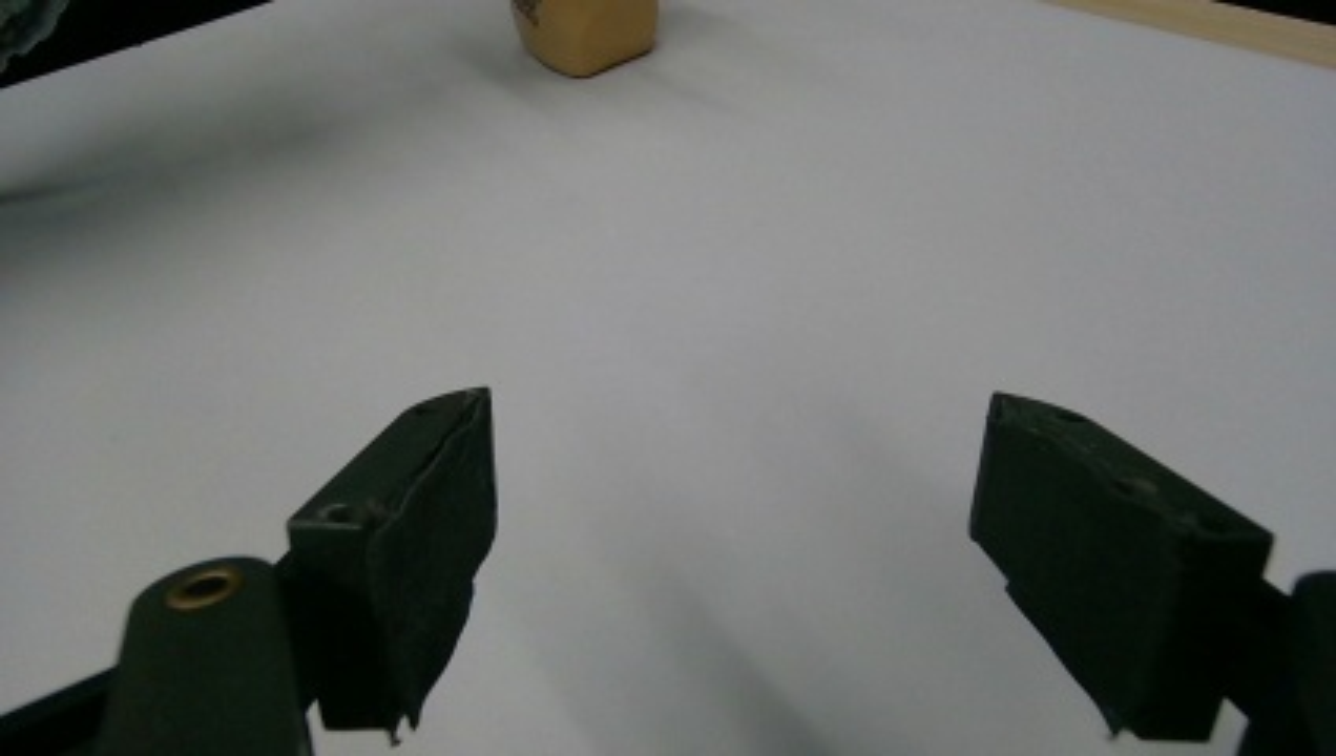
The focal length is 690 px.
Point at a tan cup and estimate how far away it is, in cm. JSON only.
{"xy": [587, 36], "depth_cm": 34.5}
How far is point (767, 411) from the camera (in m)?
0.205
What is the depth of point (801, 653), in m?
0.158
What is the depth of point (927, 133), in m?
0.290
